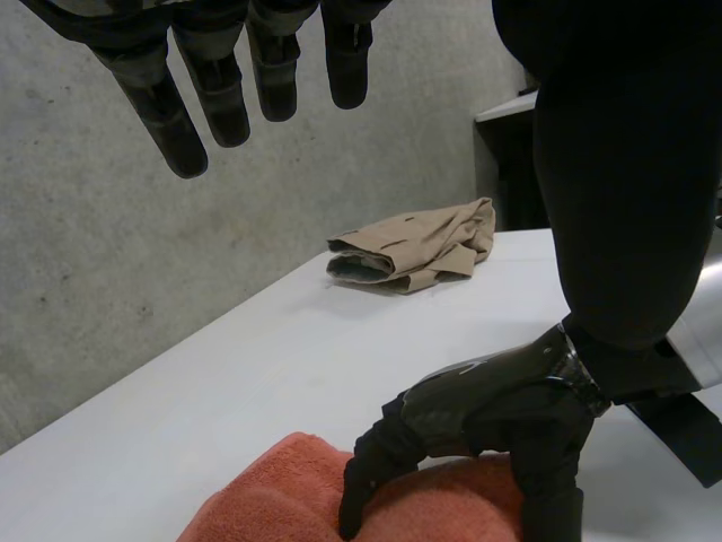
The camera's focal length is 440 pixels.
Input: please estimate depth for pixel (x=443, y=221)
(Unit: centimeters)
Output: 67.4 centimeters
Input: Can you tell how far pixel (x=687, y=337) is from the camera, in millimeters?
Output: 180 millimeters
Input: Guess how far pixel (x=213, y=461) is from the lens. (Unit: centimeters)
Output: 40.3 centimeters
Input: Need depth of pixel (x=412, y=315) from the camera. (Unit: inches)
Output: 22.3 inches
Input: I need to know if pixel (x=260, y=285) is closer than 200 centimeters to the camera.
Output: Yep
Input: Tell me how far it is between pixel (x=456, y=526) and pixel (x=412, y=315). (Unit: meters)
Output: 0.369 meters
